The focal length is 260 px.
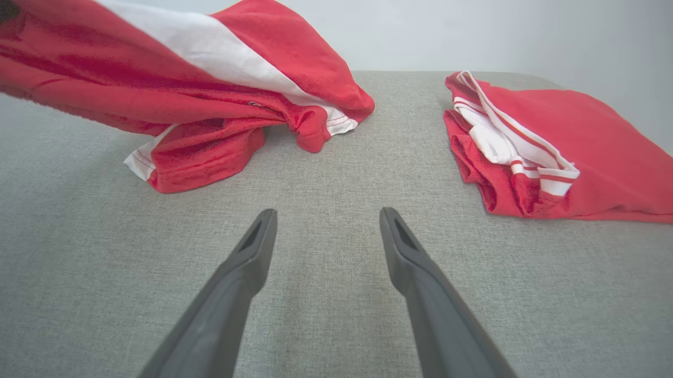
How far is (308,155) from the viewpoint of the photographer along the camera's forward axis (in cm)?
24.0

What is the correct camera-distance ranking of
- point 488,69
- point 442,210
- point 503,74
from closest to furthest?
point 442,210
point 503,74
point 488,69

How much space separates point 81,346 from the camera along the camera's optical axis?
0.15 meters

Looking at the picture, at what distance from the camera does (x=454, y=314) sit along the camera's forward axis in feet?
0.22

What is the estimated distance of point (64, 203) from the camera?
211mm

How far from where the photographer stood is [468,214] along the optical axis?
0.653 ft

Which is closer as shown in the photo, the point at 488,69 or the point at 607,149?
the point at 607,149

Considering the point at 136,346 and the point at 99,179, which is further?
the point at 99,179

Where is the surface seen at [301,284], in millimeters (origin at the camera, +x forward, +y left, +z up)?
(169, 24, -50)

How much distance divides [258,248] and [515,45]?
65.2 centimetres

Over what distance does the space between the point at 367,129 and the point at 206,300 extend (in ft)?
0.78

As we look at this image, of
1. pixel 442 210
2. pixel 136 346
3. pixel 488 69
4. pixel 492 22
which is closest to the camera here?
pixel 136 346

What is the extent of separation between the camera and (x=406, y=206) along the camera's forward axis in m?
0.20

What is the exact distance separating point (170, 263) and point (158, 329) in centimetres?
4.4

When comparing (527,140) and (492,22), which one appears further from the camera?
(492,22)

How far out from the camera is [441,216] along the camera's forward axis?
0.20 metres

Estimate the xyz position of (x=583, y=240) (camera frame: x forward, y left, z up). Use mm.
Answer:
(185, -183, -24)

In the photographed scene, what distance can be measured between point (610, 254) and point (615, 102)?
0.64 meters

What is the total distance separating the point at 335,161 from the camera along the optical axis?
0.23 meters

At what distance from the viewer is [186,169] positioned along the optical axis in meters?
0.20

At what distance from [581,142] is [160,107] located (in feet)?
1.09

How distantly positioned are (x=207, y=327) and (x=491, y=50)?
0.66 metres

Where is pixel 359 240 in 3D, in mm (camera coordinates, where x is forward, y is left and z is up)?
(187, -16, -23)
